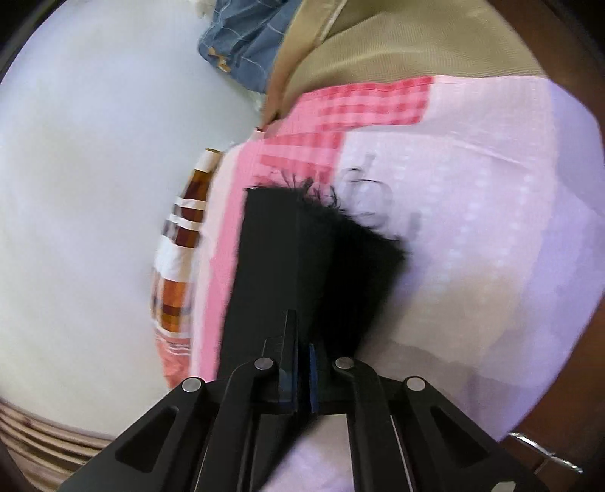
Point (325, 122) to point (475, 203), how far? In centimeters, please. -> 26.4 centimeters
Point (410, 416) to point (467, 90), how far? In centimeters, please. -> 24.9 centimeters
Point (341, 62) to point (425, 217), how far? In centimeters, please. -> 28.5 centimeters
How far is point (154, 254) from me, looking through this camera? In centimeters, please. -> 67.7 centimeters
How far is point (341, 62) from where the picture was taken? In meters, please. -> 0.235 meters
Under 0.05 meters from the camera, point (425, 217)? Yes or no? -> no
